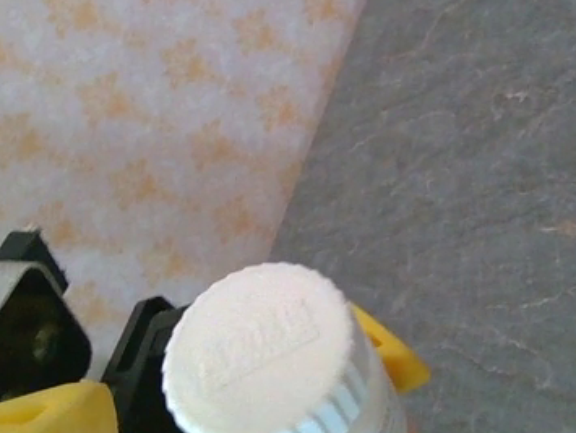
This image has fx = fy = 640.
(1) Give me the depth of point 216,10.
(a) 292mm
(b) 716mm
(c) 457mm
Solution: b
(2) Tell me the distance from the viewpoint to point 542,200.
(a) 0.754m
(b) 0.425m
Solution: b
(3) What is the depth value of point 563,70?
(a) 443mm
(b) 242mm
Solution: a
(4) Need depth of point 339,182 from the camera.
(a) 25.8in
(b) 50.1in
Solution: a
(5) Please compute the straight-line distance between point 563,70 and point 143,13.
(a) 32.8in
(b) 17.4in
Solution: b
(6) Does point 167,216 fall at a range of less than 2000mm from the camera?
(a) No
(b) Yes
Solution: b
